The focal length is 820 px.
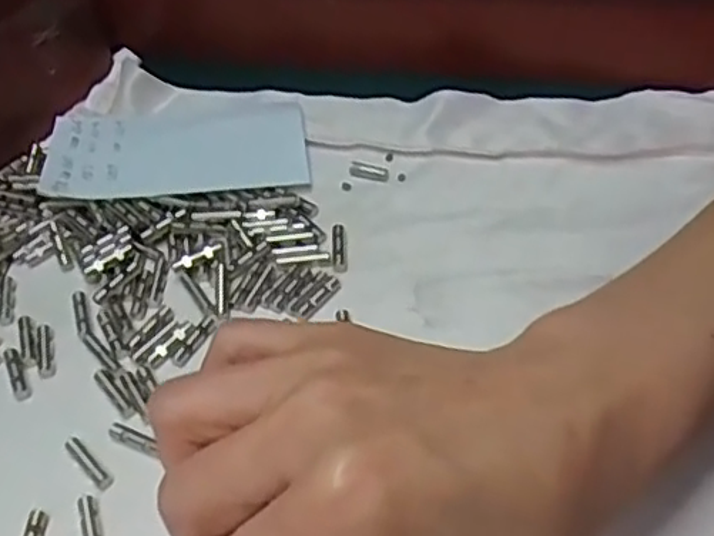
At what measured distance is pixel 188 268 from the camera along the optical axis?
11.79 inches

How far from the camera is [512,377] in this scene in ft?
0.667

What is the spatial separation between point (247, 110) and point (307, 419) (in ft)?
0.688

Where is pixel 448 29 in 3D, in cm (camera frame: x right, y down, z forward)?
(4.0, -10.5, 35.8)

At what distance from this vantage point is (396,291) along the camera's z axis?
0.292 metres

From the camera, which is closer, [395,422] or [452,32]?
[395,422]

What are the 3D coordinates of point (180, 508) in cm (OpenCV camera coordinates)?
(-4.1, 5.6, 19.2)

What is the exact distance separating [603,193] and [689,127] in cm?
5.3

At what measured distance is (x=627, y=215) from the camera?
11.99 inches

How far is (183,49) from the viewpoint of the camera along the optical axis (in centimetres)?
38.9

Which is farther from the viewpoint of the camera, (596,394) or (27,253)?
(27,253)

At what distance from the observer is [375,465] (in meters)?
0.170

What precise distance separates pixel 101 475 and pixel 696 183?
0.774 ft

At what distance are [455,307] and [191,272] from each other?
0.318 ft

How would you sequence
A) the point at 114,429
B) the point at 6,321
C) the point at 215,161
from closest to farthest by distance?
the point at 114,429 < the point at 6,321 < the point at 215,161

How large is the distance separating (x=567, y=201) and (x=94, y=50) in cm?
22.4

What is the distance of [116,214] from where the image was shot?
1.019 feet

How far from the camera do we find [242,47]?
15.14 inches

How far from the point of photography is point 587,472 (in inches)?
7.55

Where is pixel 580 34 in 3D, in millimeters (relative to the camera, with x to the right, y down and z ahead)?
(94, -98, 343)

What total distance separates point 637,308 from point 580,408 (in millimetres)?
44

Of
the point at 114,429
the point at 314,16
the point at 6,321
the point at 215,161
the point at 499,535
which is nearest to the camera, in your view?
the point at 499,535
